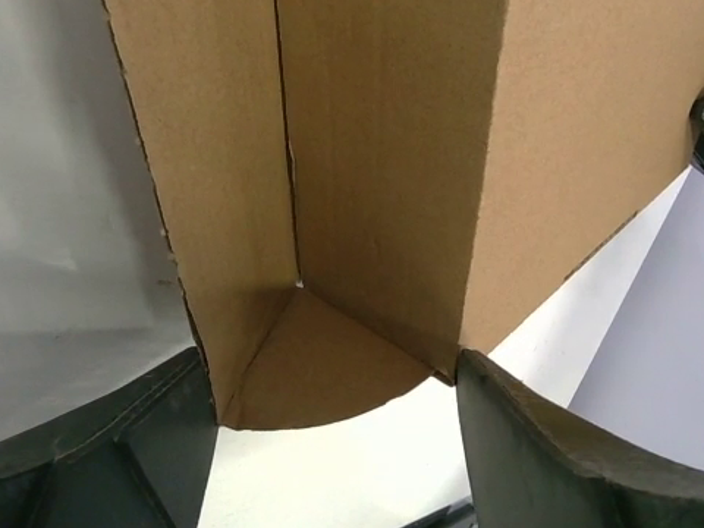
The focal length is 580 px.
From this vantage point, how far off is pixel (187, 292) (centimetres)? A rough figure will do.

12 cm.

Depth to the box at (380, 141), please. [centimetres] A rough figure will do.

12 cm.

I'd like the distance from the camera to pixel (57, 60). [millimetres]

108 mm.

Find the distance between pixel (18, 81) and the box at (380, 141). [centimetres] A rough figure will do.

7 cm.

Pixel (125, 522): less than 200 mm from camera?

Yes.

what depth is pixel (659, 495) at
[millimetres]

49 mm.

